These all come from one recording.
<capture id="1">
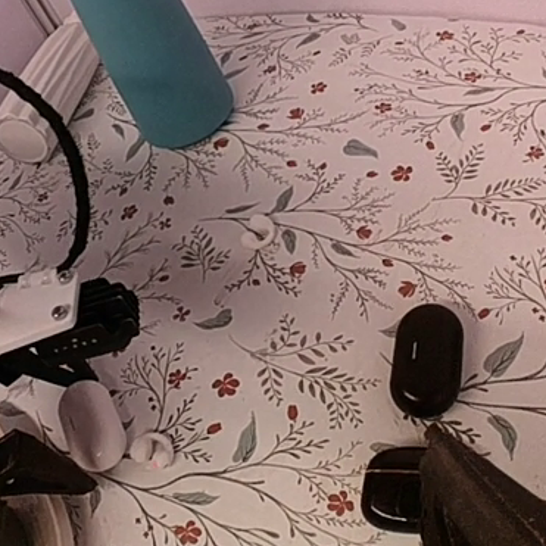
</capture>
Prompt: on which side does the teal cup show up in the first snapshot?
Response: left

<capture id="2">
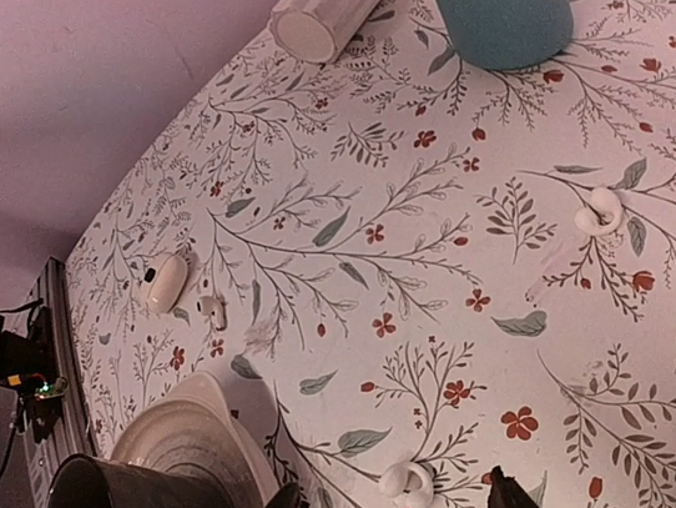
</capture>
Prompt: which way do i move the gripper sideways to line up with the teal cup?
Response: right

